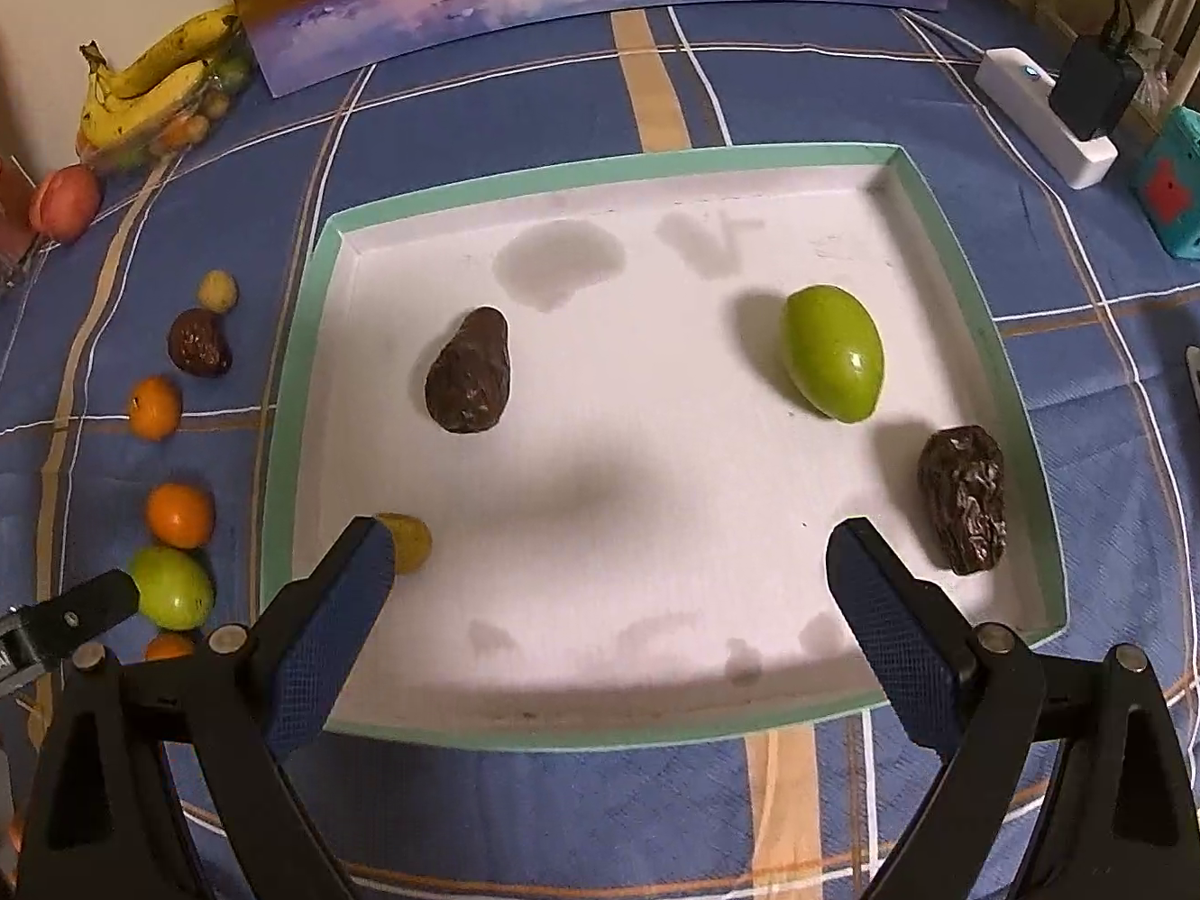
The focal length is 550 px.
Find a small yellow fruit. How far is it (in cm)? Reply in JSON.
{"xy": [408, 541], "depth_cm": 18.2}
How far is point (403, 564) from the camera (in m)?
0.18
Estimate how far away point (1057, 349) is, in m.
0.20
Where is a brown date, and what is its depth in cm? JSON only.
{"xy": [966, 496], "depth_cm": 15.6}
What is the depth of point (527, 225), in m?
0.26
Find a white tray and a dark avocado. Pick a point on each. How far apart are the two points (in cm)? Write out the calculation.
White tray: at (609, 667), depth ~ 17.3 cm
Dark avocado: at (468, 371), depth ~ 19.5 cm
Gap across the image ~ 11.5 cm
Depth gap = 19.5 - 17.3 = 2.2 cm
Total distance = sqrt(gap across the image**2 + depth gap**2) = sqrt(11.5**2 + 2.2**2) = 11.7 cm
